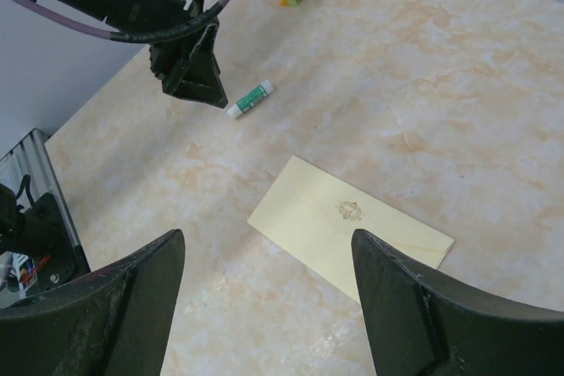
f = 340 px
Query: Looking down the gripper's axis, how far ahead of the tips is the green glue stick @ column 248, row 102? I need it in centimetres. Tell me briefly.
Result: The green glue stick @ column 248, row 102: 35.0 cm.
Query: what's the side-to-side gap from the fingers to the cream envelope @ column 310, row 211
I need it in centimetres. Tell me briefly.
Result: From here, 4.5 cm to the right.
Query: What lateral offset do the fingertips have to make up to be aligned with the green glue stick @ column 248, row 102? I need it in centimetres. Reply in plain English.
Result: For the green glue stick @ column 248, row 102: 3.8 cm to the left.
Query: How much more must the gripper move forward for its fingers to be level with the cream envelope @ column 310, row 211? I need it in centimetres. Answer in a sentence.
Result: I'd say 17.1 cm.
